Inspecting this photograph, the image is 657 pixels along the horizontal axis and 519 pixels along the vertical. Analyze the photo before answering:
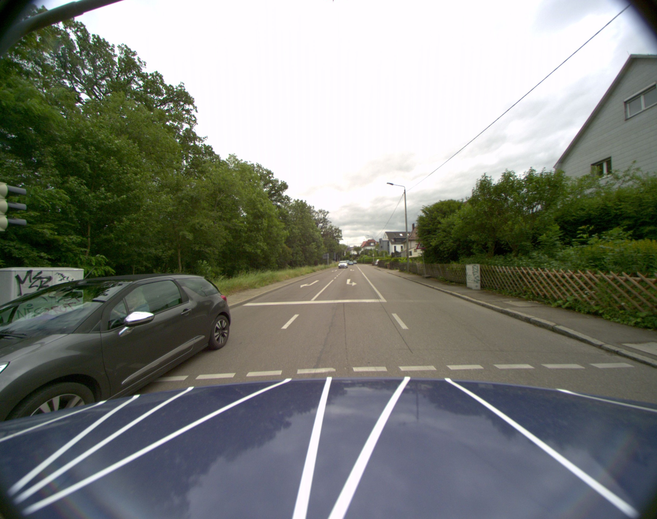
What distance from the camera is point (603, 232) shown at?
865 centimetres

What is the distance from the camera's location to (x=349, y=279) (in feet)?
63.2

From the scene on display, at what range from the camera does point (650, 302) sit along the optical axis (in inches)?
172

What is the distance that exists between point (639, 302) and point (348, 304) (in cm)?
694

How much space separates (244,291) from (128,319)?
32.4 ft

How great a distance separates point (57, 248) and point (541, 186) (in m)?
17.1

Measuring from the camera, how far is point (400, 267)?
27401mm

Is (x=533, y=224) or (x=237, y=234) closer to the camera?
(x=533, y=224)

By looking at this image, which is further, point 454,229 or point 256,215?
point 256,215

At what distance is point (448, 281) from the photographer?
1363 centimetres

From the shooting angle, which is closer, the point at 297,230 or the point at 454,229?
the point at 454,229

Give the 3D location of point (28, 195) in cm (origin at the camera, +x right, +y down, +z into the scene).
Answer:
(-906, -200, 695)

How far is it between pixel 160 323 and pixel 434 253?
1560cm

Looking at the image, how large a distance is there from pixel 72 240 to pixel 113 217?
143 inches

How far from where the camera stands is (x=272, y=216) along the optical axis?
28085 millimetres

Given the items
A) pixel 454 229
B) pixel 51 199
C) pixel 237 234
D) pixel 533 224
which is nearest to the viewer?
pixel 51 199

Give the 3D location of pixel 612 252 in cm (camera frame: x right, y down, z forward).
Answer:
(753, -27, 616)

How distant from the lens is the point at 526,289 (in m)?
7.51

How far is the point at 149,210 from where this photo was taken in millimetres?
10194

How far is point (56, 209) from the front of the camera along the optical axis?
7.51m

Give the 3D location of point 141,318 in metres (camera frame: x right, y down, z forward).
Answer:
(-2.55, 0.77, 3.13)

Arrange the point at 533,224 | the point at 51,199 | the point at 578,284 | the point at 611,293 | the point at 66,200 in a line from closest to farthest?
the point at 611,293 < the point at 578,284 < the point at 51,199 < the point at 66,200 < the point at 533,224

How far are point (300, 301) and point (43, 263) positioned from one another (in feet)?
29.5
